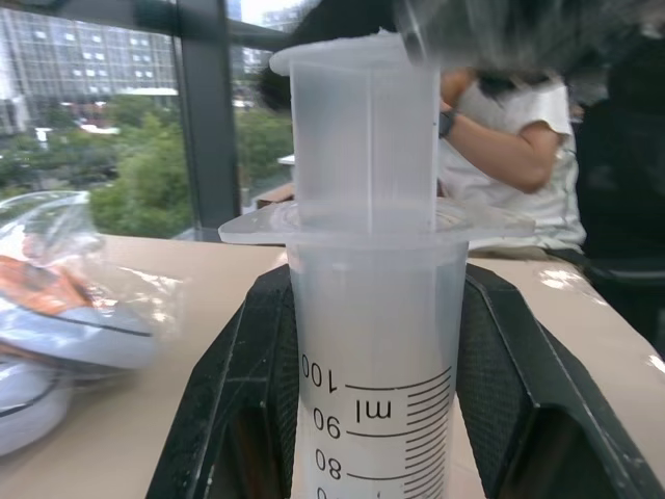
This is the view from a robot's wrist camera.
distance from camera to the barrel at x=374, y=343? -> 75 millimetres or so.
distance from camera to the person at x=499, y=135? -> 868 millimetres or so.
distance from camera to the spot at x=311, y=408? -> 85 millimetres or so.
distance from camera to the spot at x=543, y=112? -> 856 millimetres or so.
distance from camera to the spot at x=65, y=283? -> 318 millimetres or so.
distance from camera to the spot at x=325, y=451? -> 85 millimetres or so.
